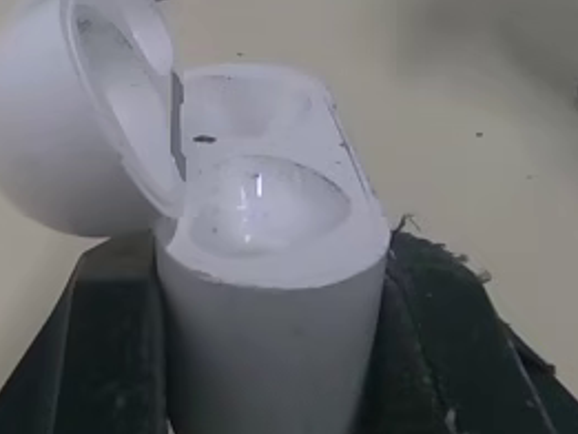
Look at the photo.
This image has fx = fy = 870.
How far does the camera sit from point x=300, y=373 (cm)? A rough figure will do. Spell it out.
Eight centimetres
Camera-to-point x=114, y=255 range (cm)? A rough figure will do. Spell it out.
Eight centimetres
does point x=512, y=69 sit closer to the lens than point x=65, y=47 does
(Y/N)
N
Measure point x=114, y=255 to point x=65, y=78, straight line. Give it in cm. A rough figure will do. Spell it out.
Two centimetres
20 centimetres — is point x=362, y=264 closer than that to the camera? (Y/N)
Y
i need the depth for point x=65, y=78
Give it in cm. A rough figure will do. Spell it out.
Seven centimetres
What depth does the camera see point x=65, y=162 at (cm)? A rough figure will do. Spell it out.
Eight centimetres
